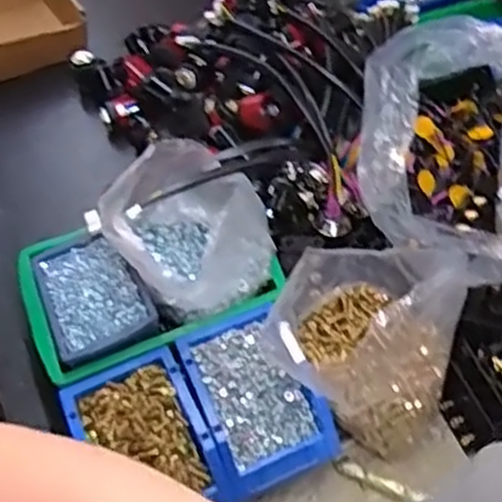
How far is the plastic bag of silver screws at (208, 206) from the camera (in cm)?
74.3
